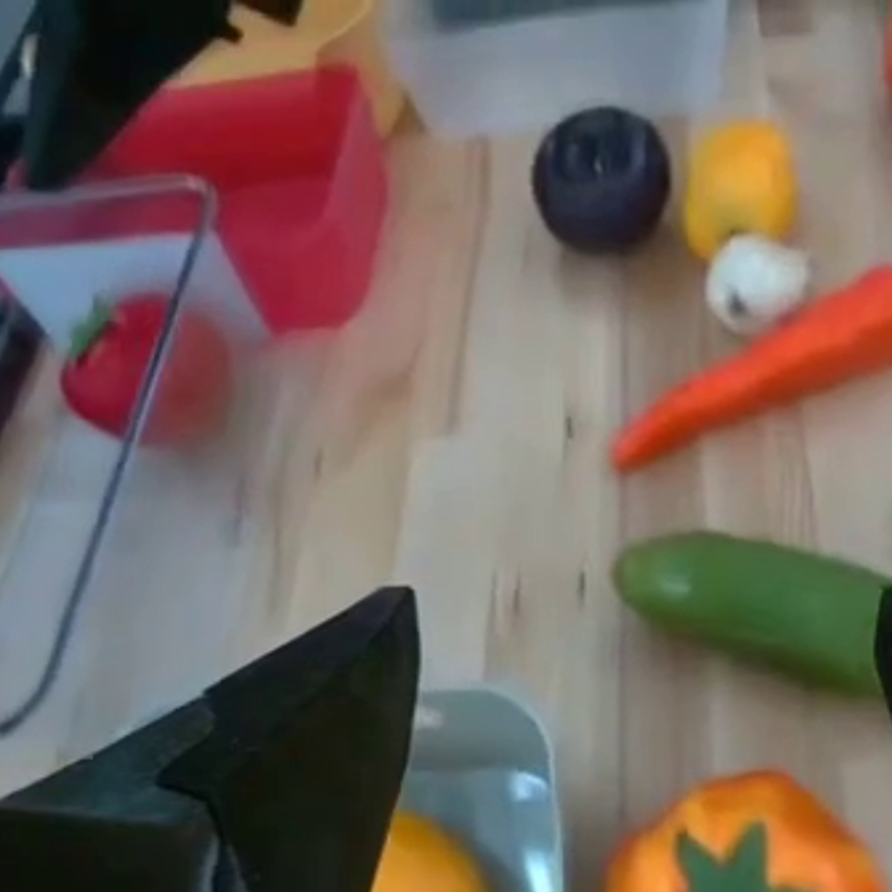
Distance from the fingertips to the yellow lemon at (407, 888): 18 cm.
